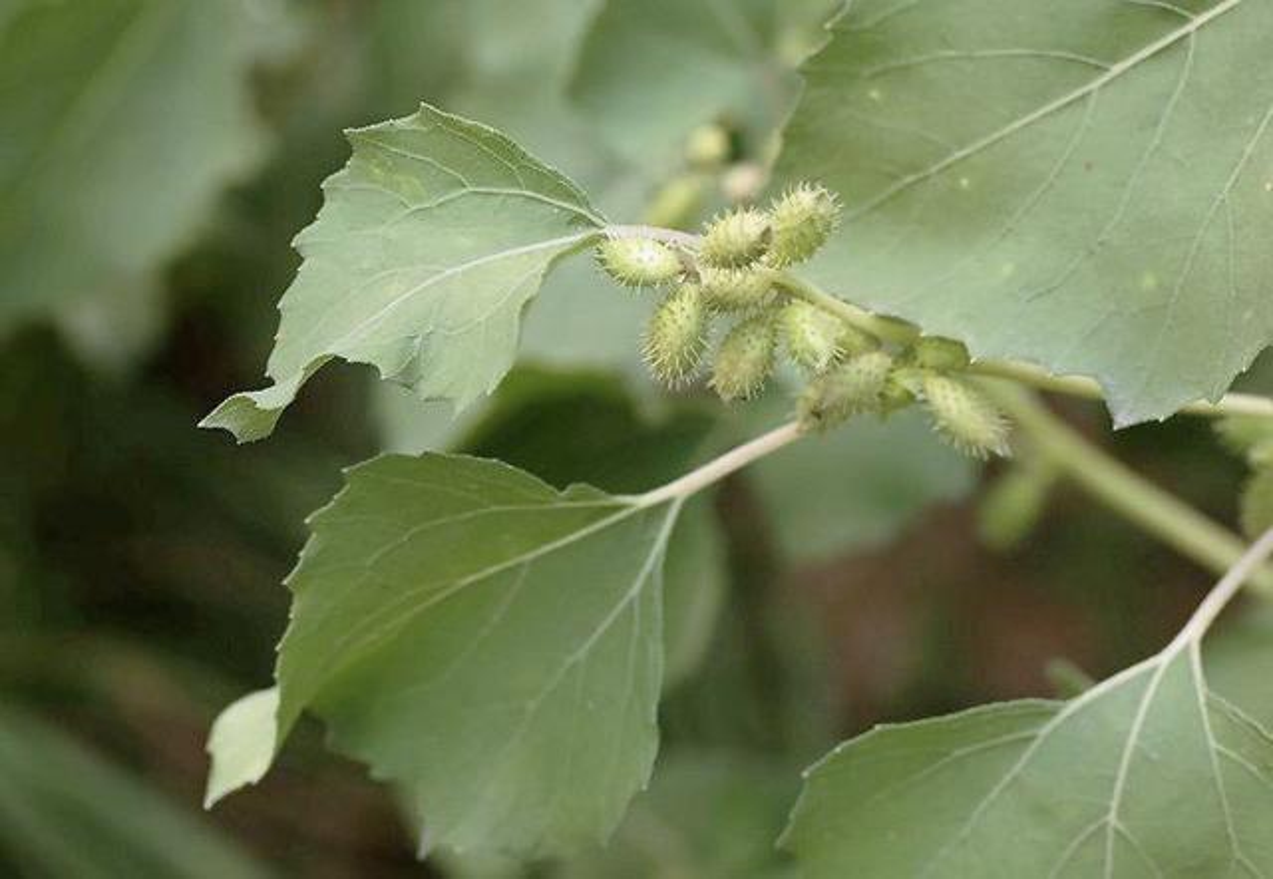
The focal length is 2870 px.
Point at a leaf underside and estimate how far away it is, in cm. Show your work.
Pixel: (420, 265)
Edge pixels: (229, 428), (536, 162)
Span in the image = √((536 - 229)² + (428 - 162)²) = 406 px
True span ≈ 6.6 cm
Distance from the camera = focal length × true span / span in the image = 2870 × 6.6 / 406 = 46.7 cm
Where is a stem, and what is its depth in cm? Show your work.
Pixel: (721, 466)
Edge pixels: (639, 506), (798, 428)
Span in the image = √((798 - 639)² + (506 - 428)²) = 177 px
True span ≈ 3.1 cm
Distance from the camera = focal length × true span / span in the image = 2870 × 3.1 / 177 = 50.3 cm
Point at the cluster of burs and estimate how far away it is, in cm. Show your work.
Pixel: (788, 323)
Edge pixels: (609, 239), (1007, 434)
Span in the image = √((1007 - 609)² + (434 - 239)²) = 443 px
True span ≈ 7.2 cm
Distance from the camera = focal length × true span / span in the image = 2870 × 7.2 / 443 = 46.6 cm
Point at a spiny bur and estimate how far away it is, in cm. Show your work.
Pixel: (677, 337)
Edge pixels: (667, 384), (689, 285)
Span in the image = √((689 - 667)² + (384 - 285)²) = 101 px
True span ≈ 1.6 cm
Distance from the camera = focal length × true span / span in the image = 2870 × 1.6 / 101 = 45.5 cm
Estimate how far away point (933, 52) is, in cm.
48.7
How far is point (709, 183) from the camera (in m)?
0.653
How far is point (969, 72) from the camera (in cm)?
48.6
